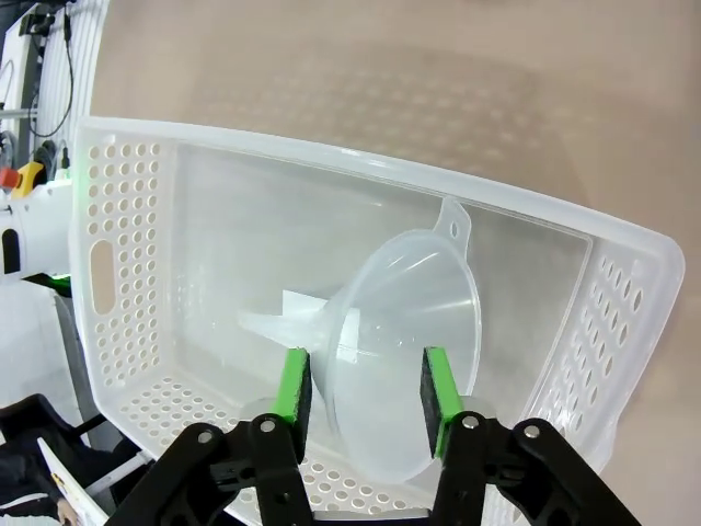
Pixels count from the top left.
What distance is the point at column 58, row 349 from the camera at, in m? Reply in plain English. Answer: In camera coordinates, the point at column 58, row 349 has a depth of 2.264 m.
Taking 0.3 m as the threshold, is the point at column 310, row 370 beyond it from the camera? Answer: No
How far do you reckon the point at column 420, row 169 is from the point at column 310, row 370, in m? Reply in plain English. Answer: The point at column 420, row 169 and the point at column 310, row 370 are 0.079 m apart.
